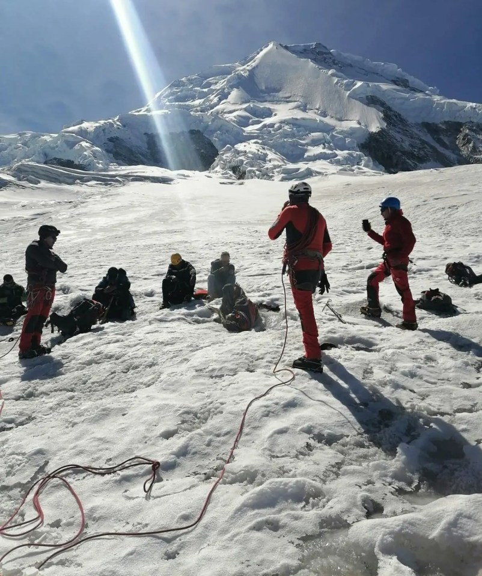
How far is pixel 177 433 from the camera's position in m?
3.58

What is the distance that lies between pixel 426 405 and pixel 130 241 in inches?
657

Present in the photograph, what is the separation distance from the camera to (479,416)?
11.3 ft

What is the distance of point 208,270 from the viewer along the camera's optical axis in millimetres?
10930

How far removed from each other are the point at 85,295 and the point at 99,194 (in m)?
39.2

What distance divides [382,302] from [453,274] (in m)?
2.16

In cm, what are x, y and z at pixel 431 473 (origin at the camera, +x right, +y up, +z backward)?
(156, -152, -293)

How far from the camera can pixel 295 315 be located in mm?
6539

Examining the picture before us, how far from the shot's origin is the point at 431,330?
5.36 meters

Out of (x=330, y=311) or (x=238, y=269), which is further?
(x=238, y=269)

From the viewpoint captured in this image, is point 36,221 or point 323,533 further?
point 36,221

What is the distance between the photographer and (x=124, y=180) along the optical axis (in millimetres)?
57500

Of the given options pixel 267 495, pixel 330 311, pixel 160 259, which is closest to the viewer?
pixel 267 495

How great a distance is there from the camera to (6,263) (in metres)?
15.0

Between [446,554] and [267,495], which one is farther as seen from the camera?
[267,495]

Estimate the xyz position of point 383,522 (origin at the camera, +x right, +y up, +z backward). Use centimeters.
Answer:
(98, -161, -244)

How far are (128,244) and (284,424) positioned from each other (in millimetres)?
15299

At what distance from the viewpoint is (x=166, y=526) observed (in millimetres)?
2596

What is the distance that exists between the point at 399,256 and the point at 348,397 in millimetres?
2530

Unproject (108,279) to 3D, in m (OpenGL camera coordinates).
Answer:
(-2.78, 0.18, -7.49)

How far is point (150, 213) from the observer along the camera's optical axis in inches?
1101

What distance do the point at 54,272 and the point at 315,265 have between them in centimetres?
427

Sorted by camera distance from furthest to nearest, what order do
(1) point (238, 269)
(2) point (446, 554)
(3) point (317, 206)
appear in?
(3) point (317, 206), (1) point (238, 269), (2) point (446, 554)
